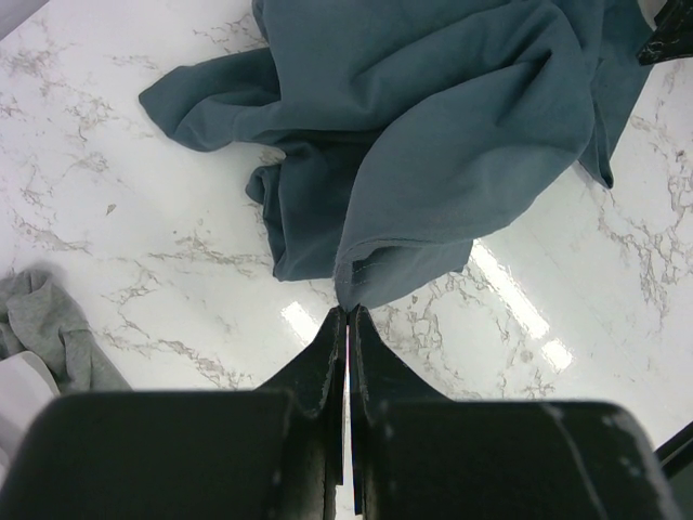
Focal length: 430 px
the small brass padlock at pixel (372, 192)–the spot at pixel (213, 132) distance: Small brass padlock not visible
the spot at pixel (331, 67) distance from viewpoint: 33 centimeters
